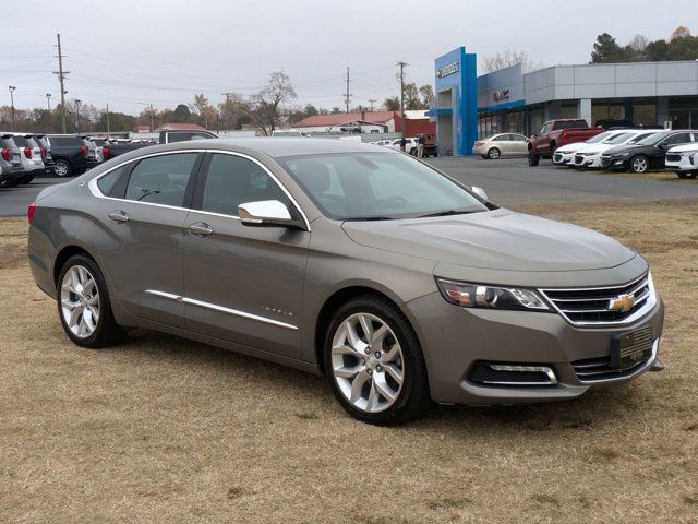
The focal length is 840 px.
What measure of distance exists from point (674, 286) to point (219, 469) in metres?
5.47

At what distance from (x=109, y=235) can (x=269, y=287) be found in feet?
5.42

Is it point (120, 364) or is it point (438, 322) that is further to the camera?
point (120, 364)

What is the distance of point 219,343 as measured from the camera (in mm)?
5312

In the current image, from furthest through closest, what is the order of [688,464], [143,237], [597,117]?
[597,117] → [143,237] → [688,464]

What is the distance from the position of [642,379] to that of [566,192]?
1605 centimetres

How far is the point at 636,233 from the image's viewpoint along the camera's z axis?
39.7ft

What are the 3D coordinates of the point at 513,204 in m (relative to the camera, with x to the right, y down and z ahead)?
(3.43, -1.20, 17.58)

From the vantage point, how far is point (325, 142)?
19.3 ft

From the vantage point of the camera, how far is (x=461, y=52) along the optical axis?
6000 cm

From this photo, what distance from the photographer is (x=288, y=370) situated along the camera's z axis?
18.5ft

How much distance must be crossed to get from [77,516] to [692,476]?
2.67 m

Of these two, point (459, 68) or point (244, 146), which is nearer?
point (244, 146)

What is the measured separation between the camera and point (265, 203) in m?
4.80

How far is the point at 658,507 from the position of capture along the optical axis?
11.4ft

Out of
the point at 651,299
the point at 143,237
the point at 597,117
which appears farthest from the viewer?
the point at 597,117

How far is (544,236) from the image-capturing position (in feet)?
15.2

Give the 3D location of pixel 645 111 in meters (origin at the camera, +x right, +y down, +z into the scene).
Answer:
(19.03, -9.64, 54.00)

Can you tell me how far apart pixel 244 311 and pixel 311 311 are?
1.84ft

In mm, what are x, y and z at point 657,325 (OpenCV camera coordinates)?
(1683, 348, 4590)

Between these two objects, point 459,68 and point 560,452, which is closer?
point 560,452

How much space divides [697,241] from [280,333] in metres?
7.99

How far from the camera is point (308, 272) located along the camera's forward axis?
15.4 ft
